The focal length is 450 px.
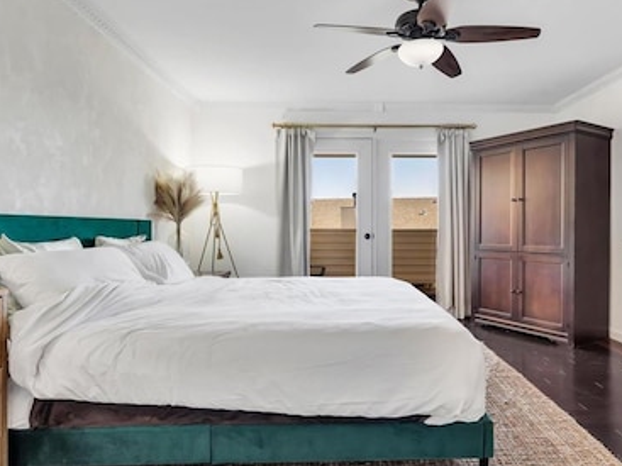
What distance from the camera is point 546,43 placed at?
3.38m

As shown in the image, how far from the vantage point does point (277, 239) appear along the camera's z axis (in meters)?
5.27

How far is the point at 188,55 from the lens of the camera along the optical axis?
12.7 feet

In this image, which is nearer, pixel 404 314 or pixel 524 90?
pixel 404 314

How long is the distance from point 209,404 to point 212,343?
0.75 feet

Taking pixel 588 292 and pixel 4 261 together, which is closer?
pixel 4 261

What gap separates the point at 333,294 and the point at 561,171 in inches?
105

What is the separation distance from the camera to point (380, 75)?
4.22 metres

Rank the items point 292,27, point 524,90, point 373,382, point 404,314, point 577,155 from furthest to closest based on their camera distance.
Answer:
point 524,90, point 577,155, point 292,27, point 404,314, point 373,382

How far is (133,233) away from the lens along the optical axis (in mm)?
3612

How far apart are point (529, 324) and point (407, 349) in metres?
3.07

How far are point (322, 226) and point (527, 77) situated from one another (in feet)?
8.97

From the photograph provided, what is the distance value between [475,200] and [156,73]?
342cm

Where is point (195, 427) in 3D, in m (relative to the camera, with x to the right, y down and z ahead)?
(-0.45, 0.77, 1.82)

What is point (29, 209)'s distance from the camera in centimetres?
255

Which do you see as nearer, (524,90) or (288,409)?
(288,409)

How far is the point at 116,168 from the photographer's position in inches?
138

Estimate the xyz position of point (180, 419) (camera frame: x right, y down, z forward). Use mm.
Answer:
(-507, 738, 1824)

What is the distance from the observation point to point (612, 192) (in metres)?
4.04

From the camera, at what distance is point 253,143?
533cm

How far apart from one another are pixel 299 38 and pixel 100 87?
4.82 feet

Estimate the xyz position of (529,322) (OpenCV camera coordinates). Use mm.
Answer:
(2141, 877, 4197)

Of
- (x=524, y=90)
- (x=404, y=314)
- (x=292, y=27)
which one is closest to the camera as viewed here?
(x=404, y=314)
